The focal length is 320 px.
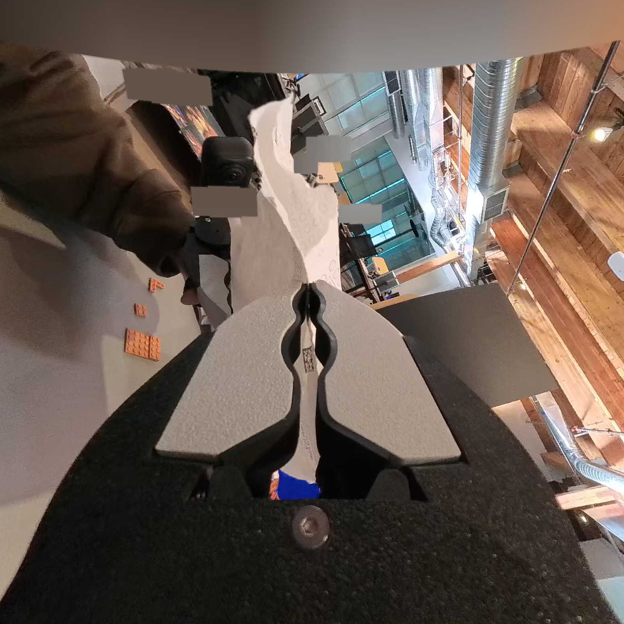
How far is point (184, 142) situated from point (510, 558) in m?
0.88

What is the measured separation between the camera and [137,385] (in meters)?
0.38

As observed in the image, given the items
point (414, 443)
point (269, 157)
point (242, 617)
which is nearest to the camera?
point (242, 617)

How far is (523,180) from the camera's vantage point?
4669 millimetres

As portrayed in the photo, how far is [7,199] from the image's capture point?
32.4 centimetres

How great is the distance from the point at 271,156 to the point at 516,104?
4915mm

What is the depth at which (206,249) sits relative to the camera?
305 millimetres

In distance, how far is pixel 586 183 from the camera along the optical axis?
10.548 feet

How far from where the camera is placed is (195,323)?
0.53 m

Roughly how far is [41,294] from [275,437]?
1.209ft

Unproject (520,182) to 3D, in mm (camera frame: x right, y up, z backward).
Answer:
(3052, 1909, -4692)

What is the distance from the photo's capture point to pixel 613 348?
3767 mm

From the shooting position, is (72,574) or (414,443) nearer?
(72,574)

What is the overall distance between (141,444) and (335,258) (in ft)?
0.34

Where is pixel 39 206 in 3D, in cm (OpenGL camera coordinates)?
(-30.9, 12.0, -35.4)

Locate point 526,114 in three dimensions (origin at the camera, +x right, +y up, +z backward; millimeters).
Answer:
(2454, 2282, -3651)

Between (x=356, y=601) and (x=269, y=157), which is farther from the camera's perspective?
(x=269, y=157)

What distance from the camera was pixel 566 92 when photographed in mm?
3247

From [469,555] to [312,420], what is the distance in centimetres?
10.1

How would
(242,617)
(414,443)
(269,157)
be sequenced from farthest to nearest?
(269,157)
(414,443)
(242,617)

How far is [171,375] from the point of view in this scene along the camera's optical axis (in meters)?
0.08

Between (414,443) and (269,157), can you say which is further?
(269,157)

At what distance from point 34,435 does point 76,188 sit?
9.60 inches
